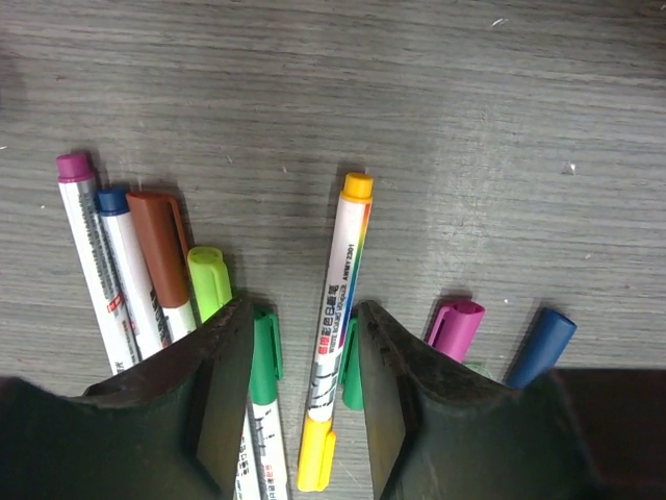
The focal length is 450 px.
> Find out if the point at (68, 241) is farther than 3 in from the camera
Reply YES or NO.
YES.
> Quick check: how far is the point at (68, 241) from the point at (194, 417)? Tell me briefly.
My estimate is 4.4 in.
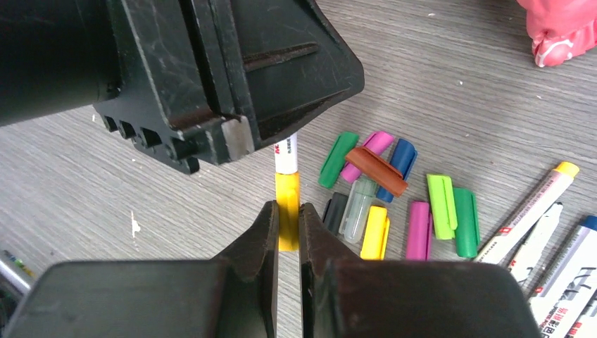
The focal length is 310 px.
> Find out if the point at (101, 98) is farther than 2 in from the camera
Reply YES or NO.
YES.
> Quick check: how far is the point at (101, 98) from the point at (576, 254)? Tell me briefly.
My estimate is 9.0 in.
